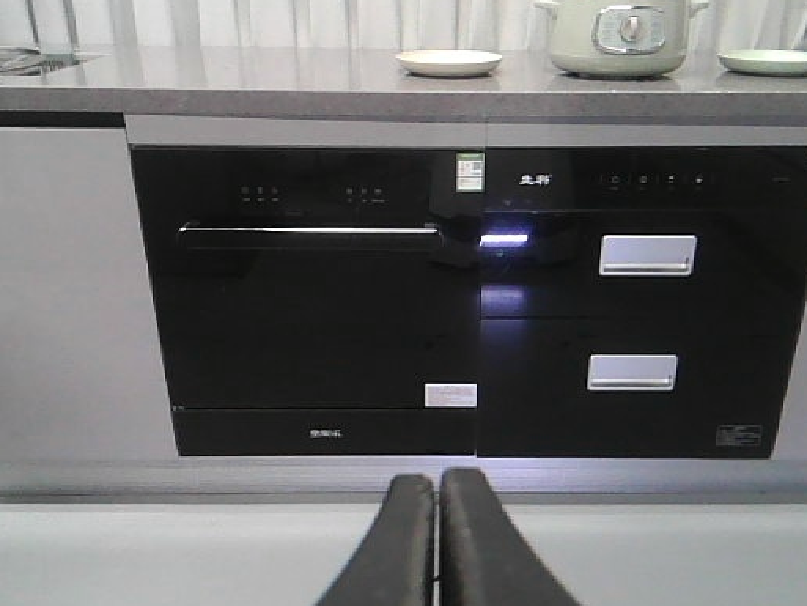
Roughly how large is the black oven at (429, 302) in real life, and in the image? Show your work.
Actual size ≈ 115.9 cm
Edges: (154, 302), (804, 302)
Size in pixels = 804 - 154 = 650 px
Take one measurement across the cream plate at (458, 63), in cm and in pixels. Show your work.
Actual size ≈ 17.1 cm
Edges: (400, 63), (497, 63)
Size in pixels = 497 - 400 = 97 px
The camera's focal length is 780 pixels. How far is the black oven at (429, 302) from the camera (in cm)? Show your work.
Depth = focal length · actual size / size in pixels = 780 · 115.9 / 650 = 139.1 cm
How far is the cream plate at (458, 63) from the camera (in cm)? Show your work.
Depth = focal length · actual size / size in pixels = 780 · 17.1 / 97 = 137.5 cm
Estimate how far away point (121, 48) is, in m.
1.737
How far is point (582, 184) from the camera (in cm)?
130.9
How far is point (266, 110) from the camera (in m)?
1.247
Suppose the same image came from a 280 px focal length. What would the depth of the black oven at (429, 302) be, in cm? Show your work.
Depth = focal length · actual size / size in pixels = 280 · 115.9 / 650 = 49.9 cm
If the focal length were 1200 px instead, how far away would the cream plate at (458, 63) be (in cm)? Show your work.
Depth = focal length · actual size / size in pixels = 1200 · 17.1 / 97 = 211.5 cm
